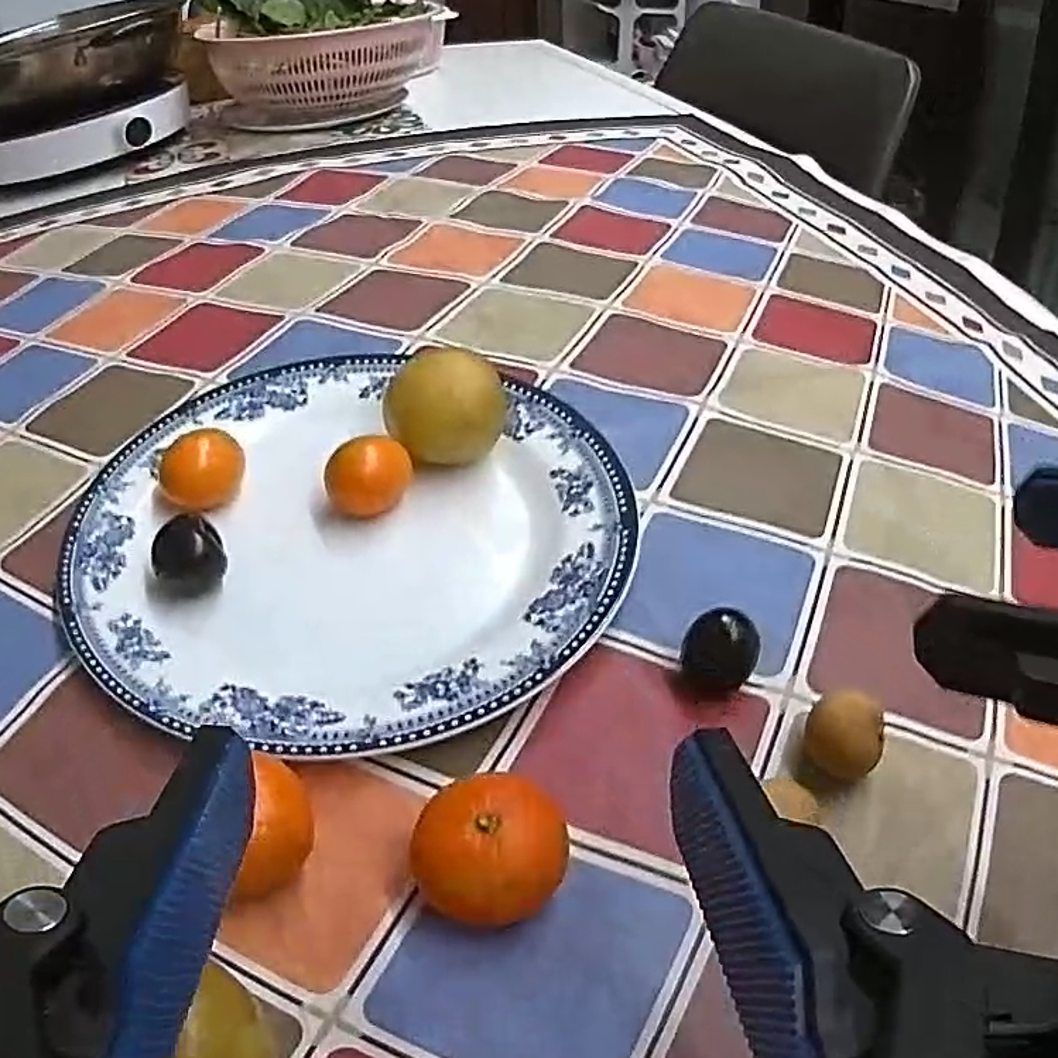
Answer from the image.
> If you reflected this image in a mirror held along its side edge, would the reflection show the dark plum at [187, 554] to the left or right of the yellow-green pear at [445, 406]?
right
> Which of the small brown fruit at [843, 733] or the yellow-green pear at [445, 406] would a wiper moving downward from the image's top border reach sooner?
the yellow-green pear
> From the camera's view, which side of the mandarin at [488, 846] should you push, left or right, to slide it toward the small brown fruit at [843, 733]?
left
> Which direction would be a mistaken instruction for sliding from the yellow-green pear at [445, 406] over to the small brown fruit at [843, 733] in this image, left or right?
left
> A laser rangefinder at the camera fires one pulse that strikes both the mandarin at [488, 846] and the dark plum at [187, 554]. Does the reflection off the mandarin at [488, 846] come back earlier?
yes
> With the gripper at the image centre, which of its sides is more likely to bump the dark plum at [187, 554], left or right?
left
